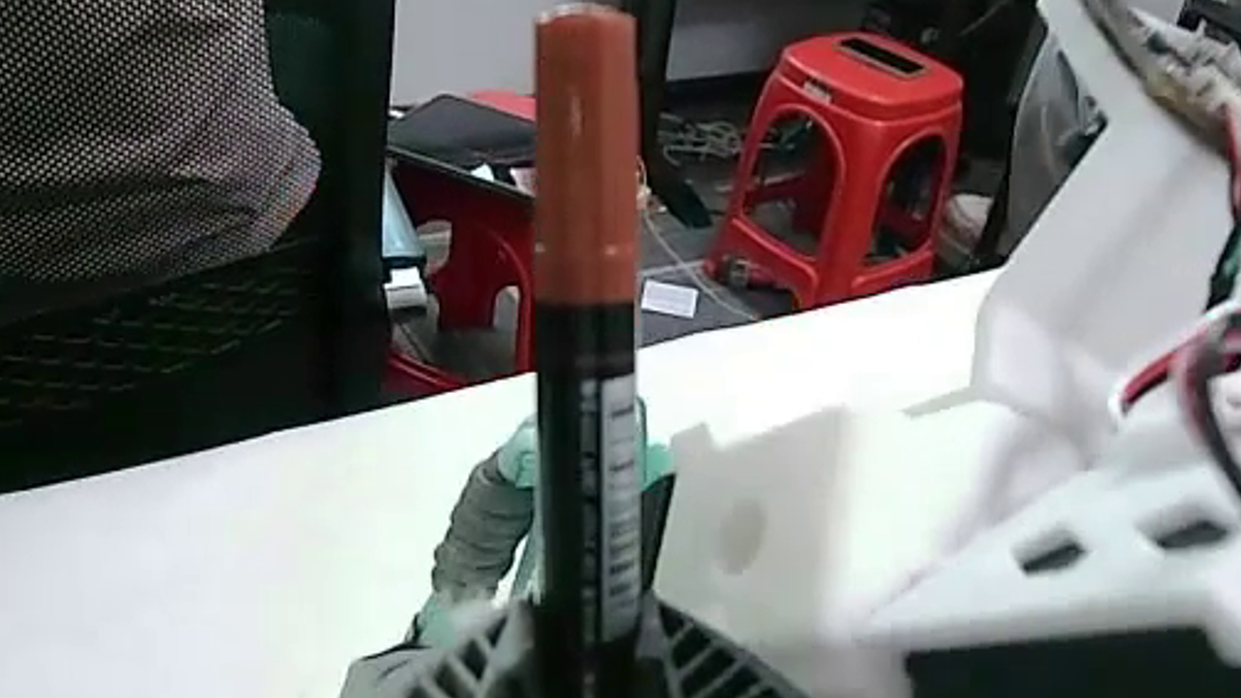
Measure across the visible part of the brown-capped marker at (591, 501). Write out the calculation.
Physical size ≈ 1.2 cm
Endpoints: (536, 501), (642, 501)
Size in pixels = 642 - 536 = 106 px
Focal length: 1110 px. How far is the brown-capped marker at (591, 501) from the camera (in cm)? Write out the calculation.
Distance = focal length * physical size / size in pixels = 1110 * 1.2 / 106 = 12.6 cm
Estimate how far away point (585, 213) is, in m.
0.111
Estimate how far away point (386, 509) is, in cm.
47.9
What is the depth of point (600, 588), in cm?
12.3
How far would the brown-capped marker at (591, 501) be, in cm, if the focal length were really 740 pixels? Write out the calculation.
Distance = focal length * physical size / size in pixels = 740 * 1.2 / 106 = 8.4 cm
